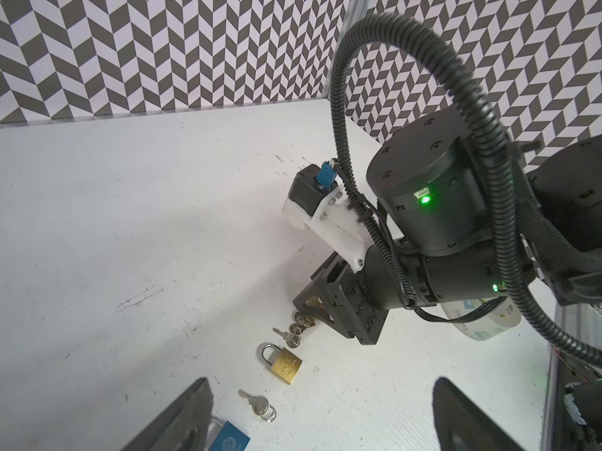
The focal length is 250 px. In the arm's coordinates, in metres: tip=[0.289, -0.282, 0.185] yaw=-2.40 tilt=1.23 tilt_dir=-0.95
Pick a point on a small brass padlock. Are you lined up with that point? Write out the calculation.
Small brass padlock: pixel (286, 367)
Going straight down, the gripper lands: below the picture
Offset right in the picture: about 0.021 m
Offset up in the picture: about 0.061 m
Picture right, in the arm's axes = (cos(yaw), sin(yaw)) = (cos(-2.40), sin(-2.40)) = (-0.737, -0.675)
Picture up, in the arm's axes = (-sin(yaw), cos(yaw)) = (0.675, -0.737)
Move = offset right * picture right + offset up * picture up = 0.021 * (-0.737, -0.675) + 0.061 * (0.675, -0.737) = (0.026, -0.059) m
Goal = tip + move = (0.289, -0.282) + (0.026, -0.059) = (0.315, -0.341) m
Distance to move = sqrt(0.026^2 + (-0.059)^2) = 0.064 m
Lined up (within 0.02 m)? 0.064 >= 0.02, so no
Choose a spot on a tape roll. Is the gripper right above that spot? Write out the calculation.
Tape roll: pixel (481, 329)
Going straight down, the gripper lands: below the picture
Offset right in the picture: about 0.287 m
Offset up in the picture: about 0.130 m
Picture right, in the arm's axes = (cos(yaw), sin(yaw)) = (cos(-2.40), sin(-2.40)) = (-0.737, -0.675)
Picture up, in the arm's axes = (-sin(yaw), cos(yaw)) = (0.675, -0.737)
Move = offset right * picture right + offset up * picture up = 0.287 * (-0.737, -0.675) + 0.130 * (0.675, -0.737) = (-0.124, -0.290) m
Goal = tip + move = (0.289, -0.282) + (-0.124, -0.290) = (0.165, -0.572) m
Distance to move = sqrt((-0.124)^2 + (-0.290)^2) = 0.315 m
Lined up (within 0.02 m)? 0.315 >= 0.02, so no
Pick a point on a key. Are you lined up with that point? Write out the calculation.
Key: pixel (291, 337)
Going straight down, the gripper lands: below the picture
Offset right in the picture: about 0.025 m
Offset up in the picture: about 0.094 m
Picture right, in the arm's axes = (cos(yaw), sin(yaw)) = (cos(-2.40), sin(-2.40)) = (-0.737, -0.675)
Picture up, in the arm's axes = (-sin(yaw), cos(yaw)) = (0.675, -0.737)
Move = offset right * picture right + offset up * picture up = 0.025 * (-0.737, -0.675) + 0.094 * (0.675, -0.737) = (0.045, -0.086) m
Goal = tip + move = (0.289, -0.282) + (0.045, -0.086) = (0.334, -0.368) m
Distance to move = sqrt(0.045^2 + (-0.086)^2) = 0.097 m
Lined up (within 0.02 m)? 0.097 >= 0.02, so no
